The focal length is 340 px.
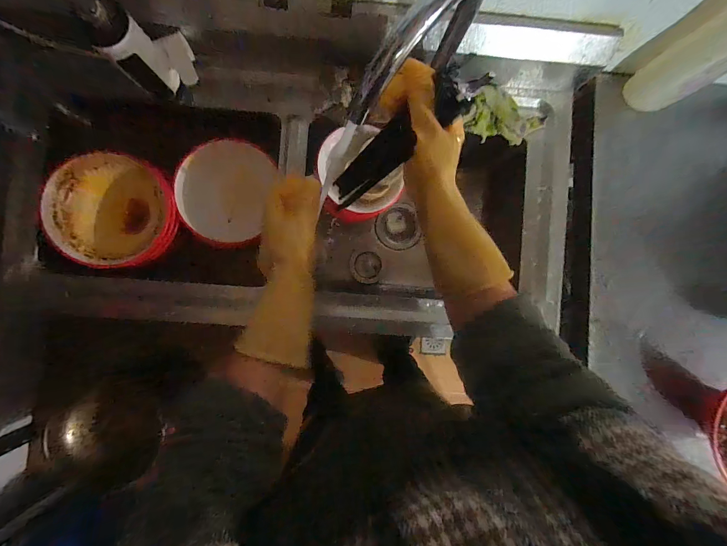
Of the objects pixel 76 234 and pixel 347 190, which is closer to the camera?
pixel 347 190

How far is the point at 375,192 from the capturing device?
0.610 m

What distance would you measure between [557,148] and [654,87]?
0.172m

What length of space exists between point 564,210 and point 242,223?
63.7 centimetres

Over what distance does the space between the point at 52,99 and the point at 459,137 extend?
77.3 centimetres

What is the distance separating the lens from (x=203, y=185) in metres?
0.667

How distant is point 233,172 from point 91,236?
278mm

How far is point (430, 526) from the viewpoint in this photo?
7.44 inches

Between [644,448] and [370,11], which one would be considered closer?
[644,448]

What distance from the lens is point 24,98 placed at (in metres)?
0.618

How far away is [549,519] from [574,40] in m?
0.638

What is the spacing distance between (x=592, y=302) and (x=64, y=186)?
958 mm

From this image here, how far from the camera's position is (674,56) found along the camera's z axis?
52.3cm

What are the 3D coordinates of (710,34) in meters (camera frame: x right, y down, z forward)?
(0.501, -0.346, 0.475)

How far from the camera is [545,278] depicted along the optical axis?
60.5 cm

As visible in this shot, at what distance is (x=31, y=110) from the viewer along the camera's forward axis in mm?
632

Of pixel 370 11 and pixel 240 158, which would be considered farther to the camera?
pixel 240 158

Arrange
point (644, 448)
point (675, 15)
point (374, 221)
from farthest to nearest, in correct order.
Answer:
point (374, 221) → point (675, 15) → point (644, 448)

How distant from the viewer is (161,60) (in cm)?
51.7

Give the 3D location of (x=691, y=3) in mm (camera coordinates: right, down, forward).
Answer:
(455, -374, 456)

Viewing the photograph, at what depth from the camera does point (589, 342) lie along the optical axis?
1.930 feet

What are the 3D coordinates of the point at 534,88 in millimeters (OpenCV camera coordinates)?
(299, -324, 581)

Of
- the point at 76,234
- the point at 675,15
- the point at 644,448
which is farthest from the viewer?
the point at 76,234
